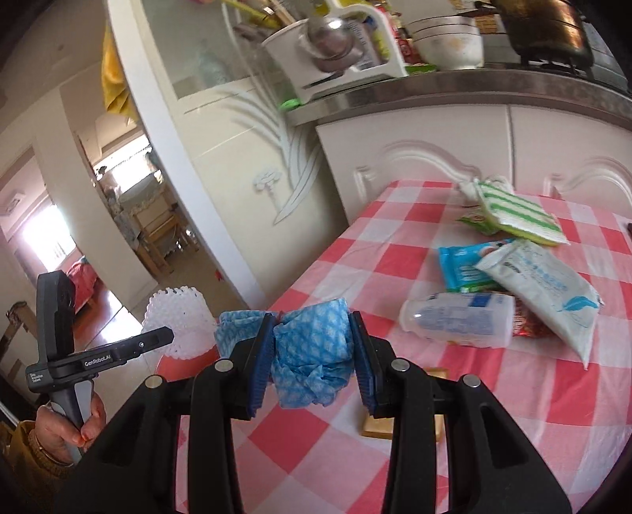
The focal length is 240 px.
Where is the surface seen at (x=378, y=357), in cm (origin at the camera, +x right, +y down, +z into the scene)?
(2.4, 3.7, 8.2)

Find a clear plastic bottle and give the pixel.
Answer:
(458, 320)

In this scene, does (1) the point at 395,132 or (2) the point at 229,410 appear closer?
(2) the point at 229,410

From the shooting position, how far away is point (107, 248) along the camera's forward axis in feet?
5.194

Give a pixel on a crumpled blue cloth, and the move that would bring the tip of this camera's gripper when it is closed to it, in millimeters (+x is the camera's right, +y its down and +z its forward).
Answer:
(316, 352), offset (1, 6, -27)

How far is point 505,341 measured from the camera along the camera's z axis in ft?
0.393

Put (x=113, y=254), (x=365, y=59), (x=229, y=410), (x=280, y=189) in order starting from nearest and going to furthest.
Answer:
(x=229, y=410)
(x=365, y=59)
(x=280, y=189)
(x=113, y=254)

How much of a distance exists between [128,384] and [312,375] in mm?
1680

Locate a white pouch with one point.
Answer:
(549, 289)

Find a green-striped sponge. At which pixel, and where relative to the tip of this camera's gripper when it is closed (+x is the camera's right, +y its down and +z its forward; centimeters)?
(518, 210), offset (23.0, -9.0, 6.6)

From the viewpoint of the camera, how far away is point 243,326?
0.138 m

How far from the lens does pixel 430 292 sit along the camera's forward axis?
0.230 metres

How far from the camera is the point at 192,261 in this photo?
6.856 feet

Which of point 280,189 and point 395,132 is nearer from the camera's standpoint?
point 395,132

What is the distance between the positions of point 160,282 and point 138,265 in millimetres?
283

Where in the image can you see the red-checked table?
(556, 412)

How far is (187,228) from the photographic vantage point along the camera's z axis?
7.476ft

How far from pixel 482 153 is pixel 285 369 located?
1.412ft

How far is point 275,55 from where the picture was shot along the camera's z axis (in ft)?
1.119

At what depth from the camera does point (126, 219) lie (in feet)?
5.784

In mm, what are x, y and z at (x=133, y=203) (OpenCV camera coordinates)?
(-1554, -470, 1634)

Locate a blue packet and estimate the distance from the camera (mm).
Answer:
(462, 269), 210 mm

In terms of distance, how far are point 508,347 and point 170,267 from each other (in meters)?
2.592
